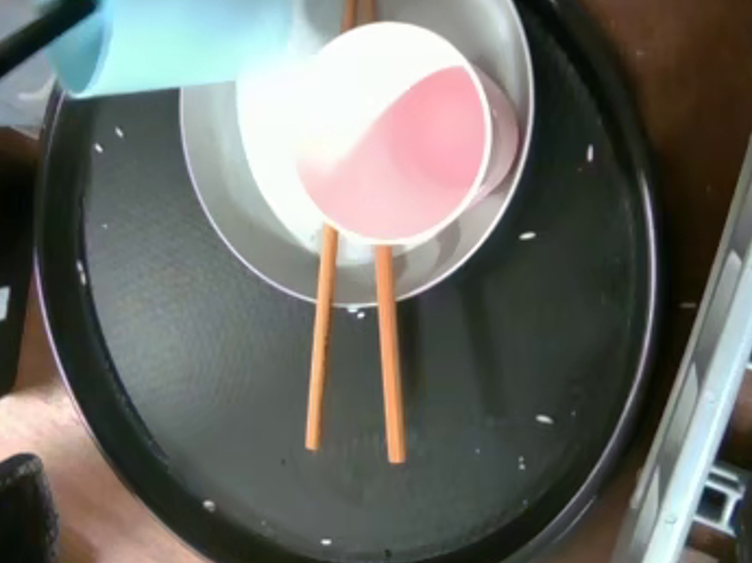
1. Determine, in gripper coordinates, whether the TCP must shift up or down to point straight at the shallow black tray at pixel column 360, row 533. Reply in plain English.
To aim directly at the shallow black tray at pixel column 360, row 533, the end effector must shift, in its own frame, down.
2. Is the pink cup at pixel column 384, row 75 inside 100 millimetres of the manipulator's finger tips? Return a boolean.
false
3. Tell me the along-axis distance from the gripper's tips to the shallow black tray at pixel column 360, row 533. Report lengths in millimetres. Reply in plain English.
In the gripper's forward direction, the gap from the tips to the shallow black tray at pixel column 360, row 533 measures 201 millimetres.
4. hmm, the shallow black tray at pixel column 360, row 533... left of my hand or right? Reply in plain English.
To grasp the shallow black tray at pixel column 360, row 533, the jaws have to slide left.
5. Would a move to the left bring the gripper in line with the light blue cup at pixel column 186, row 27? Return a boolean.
true
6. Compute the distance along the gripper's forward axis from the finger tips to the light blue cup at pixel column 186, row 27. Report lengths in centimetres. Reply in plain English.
The along-axis distance from the fingertips to the light blue cup at pixel column 186, row 27 works out to 22.0 centimetres.
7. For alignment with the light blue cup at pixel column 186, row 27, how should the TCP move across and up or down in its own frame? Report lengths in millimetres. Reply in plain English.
The in-plane displacement from the gripper axis to the light blue cup at pixel column 186, row 27 amounts to 82 millimetres to the left and 30 millimetres up.
